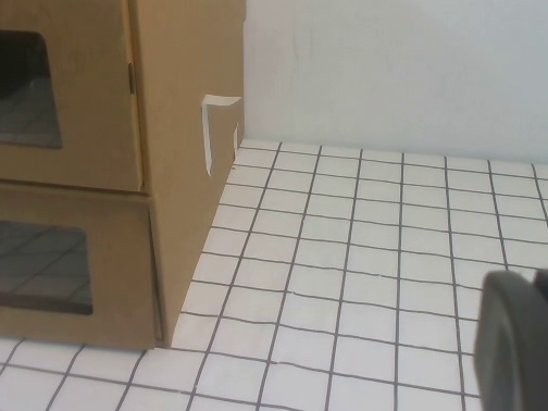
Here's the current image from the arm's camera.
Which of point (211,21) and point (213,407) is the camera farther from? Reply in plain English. Point (211,21) is the farther one.
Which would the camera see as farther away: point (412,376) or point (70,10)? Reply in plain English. Point (412,376) is deeper.
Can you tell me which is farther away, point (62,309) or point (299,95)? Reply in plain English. Point (299,95) is more distant.
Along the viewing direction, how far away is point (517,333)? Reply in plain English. That's 8.7 cm.
